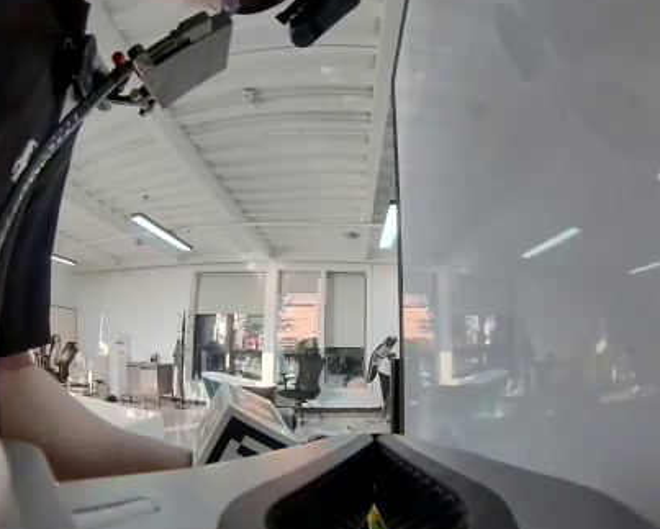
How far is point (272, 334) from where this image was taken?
3.498 metres

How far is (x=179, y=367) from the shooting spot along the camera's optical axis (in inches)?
137.95

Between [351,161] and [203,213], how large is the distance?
197.4 cm

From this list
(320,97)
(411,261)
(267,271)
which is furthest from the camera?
(267,271)

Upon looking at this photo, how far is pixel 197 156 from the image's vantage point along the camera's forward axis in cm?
220.6

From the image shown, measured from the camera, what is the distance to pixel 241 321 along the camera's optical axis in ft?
11.857

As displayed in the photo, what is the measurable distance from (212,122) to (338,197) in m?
1.459

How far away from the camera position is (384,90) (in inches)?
56.31

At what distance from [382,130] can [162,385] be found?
181.08 inches

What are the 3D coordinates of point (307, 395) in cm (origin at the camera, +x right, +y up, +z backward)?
(-37.5, -182.9, -322.0)

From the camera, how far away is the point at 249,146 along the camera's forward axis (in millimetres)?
2168

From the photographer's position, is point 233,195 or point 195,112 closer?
point 195,112

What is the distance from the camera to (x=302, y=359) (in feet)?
11.106

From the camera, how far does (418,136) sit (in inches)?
11.49

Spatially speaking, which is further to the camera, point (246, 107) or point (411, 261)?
point (246, 107)

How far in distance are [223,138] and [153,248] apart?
7.505ft

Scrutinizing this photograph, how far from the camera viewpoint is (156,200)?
2.828 m

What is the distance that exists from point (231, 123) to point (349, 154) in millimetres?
1013

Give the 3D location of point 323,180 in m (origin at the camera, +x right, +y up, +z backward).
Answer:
(-0.079, 0.863, -2.591)

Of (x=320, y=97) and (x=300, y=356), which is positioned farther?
(x=300, y=356)

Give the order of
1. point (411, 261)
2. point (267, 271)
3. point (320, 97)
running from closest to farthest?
point (411, 261) < point (320, 97) < point (267, 271)

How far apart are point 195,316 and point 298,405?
2.073 meters

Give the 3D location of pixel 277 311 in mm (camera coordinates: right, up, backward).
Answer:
(-770, -670, -3574)
